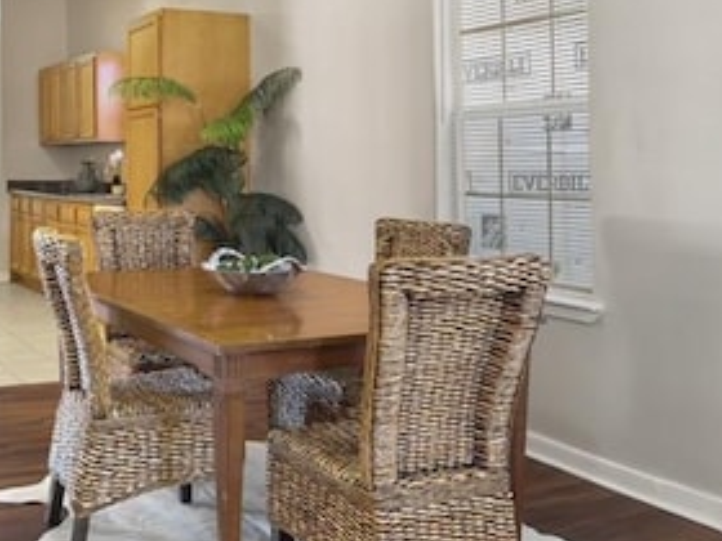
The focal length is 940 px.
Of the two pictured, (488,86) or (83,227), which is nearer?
(488,86)

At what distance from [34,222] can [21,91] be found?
4.84ft

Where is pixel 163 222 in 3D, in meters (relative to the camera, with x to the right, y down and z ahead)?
(-0.76, -0.18, 3.56)

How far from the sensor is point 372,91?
471 centimetres

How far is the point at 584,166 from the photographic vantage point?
378 centimetres

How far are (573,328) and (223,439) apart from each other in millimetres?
1954

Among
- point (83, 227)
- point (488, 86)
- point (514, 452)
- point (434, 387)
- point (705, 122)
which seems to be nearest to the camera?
point (434, 387)

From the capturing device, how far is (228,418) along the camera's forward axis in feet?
7.36

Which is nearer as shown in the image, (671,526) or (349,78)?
(671,526)

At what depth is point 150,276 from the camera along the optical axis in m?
3.23

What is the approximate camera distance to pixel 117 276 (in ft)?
10.6

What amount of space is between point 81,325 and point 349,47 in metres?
2.78

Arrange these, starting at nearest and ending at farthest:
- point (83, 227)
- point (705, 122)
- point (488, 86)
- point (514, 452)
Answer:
1. point (514, 452)
2. point (705, 122)
3. point (488, 86)
4. point (83, 227)

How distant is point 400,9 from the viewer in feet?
14.7

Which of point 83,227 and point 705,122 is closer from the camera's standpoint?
point 705,122

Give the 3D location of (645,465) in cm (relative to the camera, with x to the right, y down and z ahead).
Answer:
(96, 66, 363)

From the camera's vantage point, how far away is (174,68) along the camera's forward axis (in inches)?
214

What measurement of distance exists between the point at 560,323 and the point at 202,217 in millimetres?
2324

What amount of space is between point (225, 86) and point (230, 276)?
305 centimetres

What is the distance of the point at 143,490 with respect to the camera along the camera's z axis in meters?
2.60

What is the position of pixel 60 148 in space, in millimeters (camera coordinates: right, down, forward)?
(-2822, -1139, 8493)

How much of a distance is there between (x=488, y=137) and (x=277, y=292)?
1645 millimetres

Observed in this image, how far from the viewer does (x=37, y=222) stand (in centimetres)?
774
